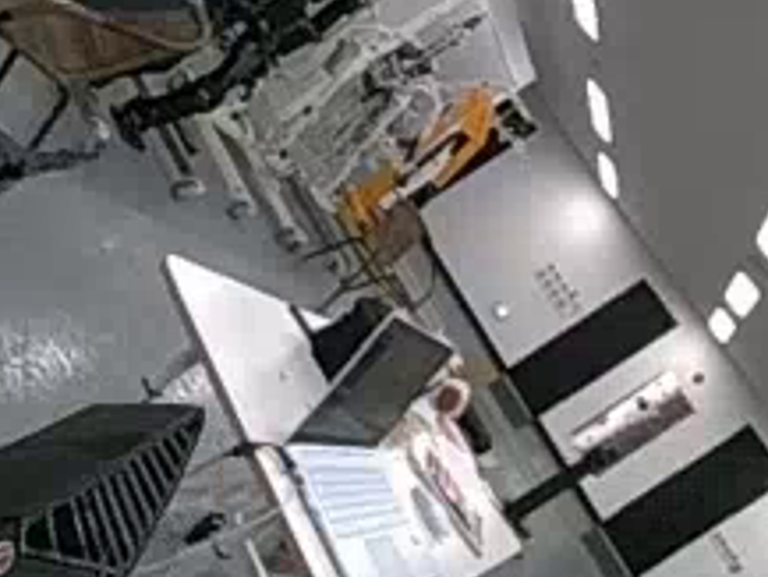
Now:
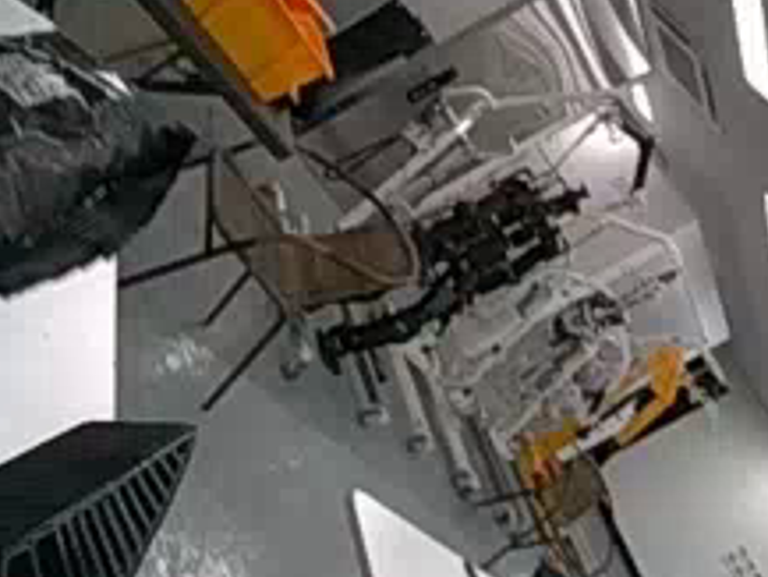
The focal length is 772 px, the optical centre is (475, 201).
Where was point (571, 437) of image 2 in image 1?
[392, 185]
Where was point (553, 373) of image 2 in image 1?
[368, 127]
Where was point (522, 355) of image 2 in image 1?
[334, 114]
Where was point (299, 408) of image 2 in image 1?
[104, 189]
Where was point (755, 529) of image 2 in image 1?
[561, 246]
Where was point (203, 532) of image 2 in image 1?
[25, 320]
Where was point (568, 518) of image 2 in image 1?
[391, 258]
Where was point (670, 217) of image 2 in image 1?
out of view
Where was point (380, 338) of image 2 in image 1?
[182, 109]
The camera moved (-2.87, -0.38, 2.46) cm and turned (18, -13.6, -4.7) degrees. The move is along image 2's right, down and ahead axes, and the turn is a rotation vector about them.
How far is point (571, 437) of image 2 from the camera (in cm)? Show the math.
In image 1: (392, 185)
Lens distortion: small
Without the rotation = (392, 185) rotated by (-18, 13.6, 4.7) degrees = (569, 436)
Disparity in x = 569 - 571 = -2 px, too small to triangulate
Depth by eye ≈ 628.5 cm
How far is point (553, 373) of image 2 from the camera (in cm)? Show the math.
In image 1: (368, 127)
Lens distortion: small
Without the rotation = (368, 127) rotated by (-18, 13.6, 4.7) degrees = (550, 372)
Disparity in x = 550 - 553 = -3 px, too small to triangulate
Depth by eye ≈ 523.6 cm
